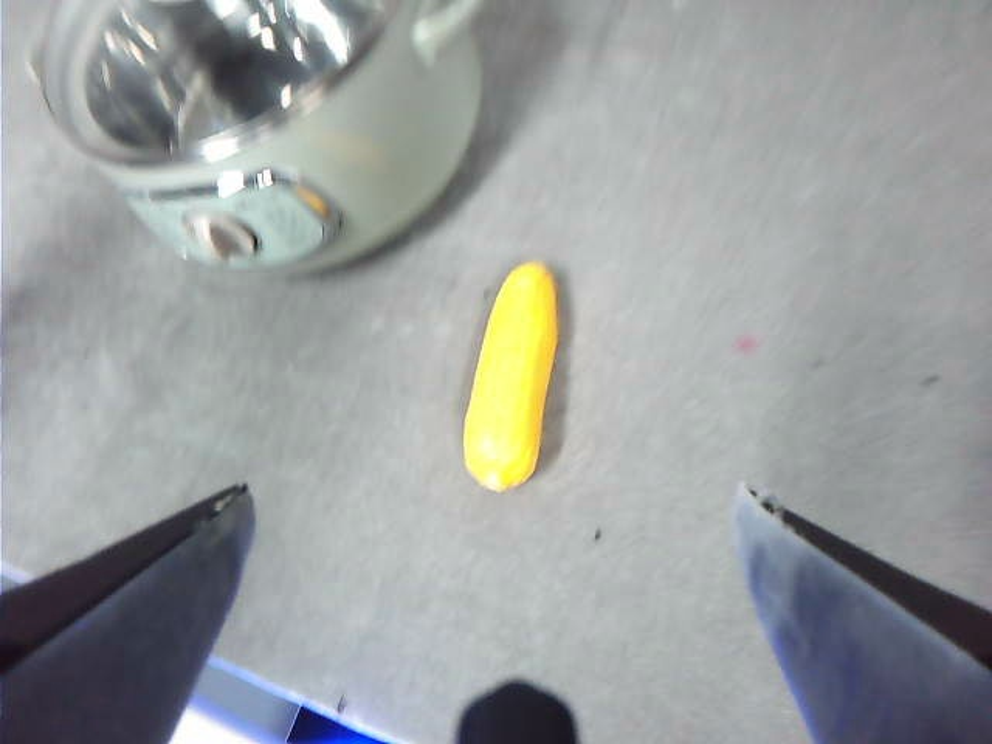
the corn longest visible dimension:
5 in
farther from lens, the corn or the lid:
The lid
distance the corn at pixel (504, 417) to the lid at pixel (149, 81):
13 in
